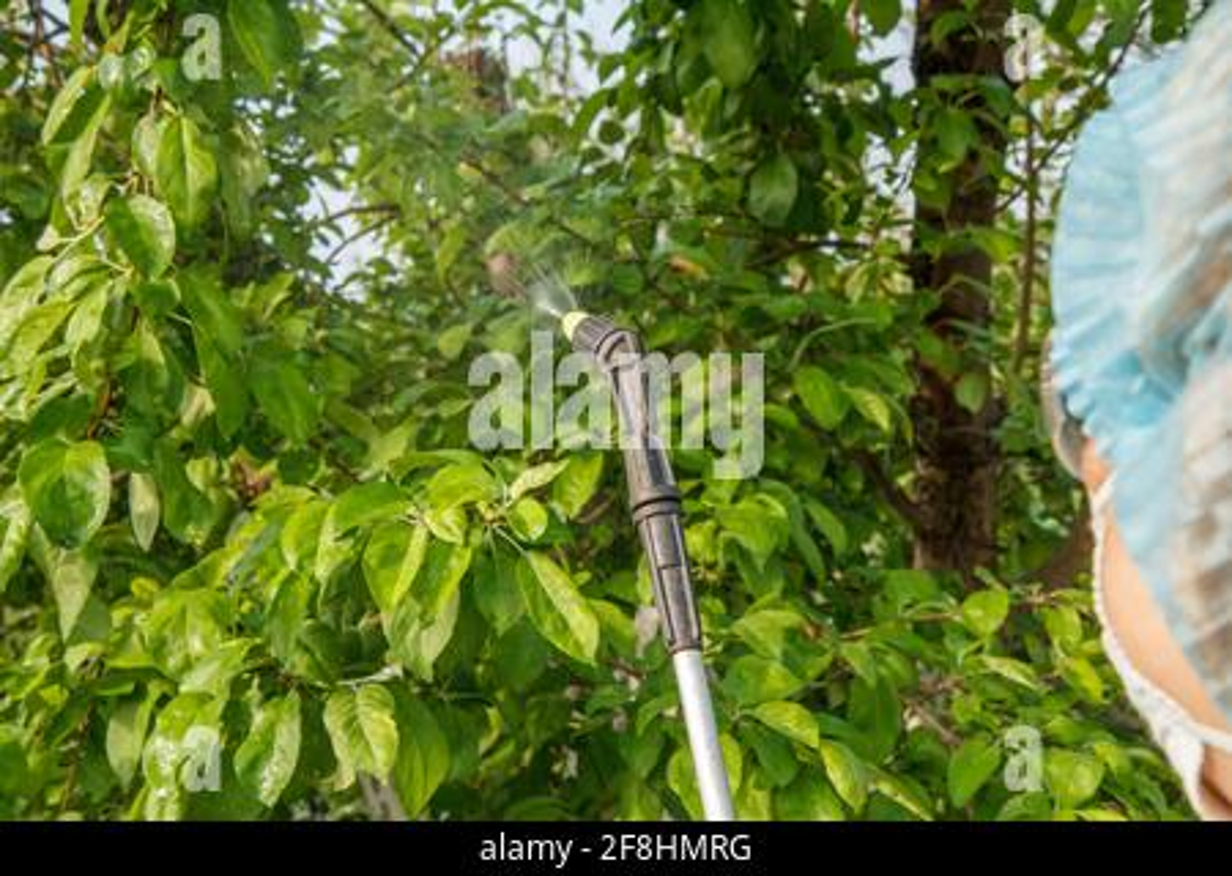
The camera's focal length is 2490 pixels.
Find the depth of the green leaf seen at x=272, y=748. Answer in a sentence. By my estimate, the green leaf seen at x=272, y=748 is 5.3 ft from the camera.
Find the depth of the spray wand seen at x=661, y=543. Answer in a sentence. By my estimate, the spray wand seen at x=661, y=543 is 4.5 ft from the camera.
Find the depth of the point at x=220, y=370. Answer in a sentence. By my estimate, the point at x=220, y=370 is 5.6 ft from the camera.
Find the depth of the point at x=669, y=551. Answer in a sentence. By my estimate, the point at x=669, y=551 is 4.5 ft from the camera.
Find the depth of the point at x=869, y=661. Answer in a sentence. By my estimate, the point at x=869, y=661 is 5.9 ft from the camera.
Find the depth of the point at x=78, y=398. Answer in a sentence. By my estimate, the point at x=78, y=398 is 5.5 ft from the camera.
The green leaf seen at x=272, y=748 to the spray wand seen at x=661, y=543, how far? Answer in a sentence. A straight line from the green leaf seen at x=272, y=748 to the spray wand seen at x=661, y=543 would be 1.2 ft long.
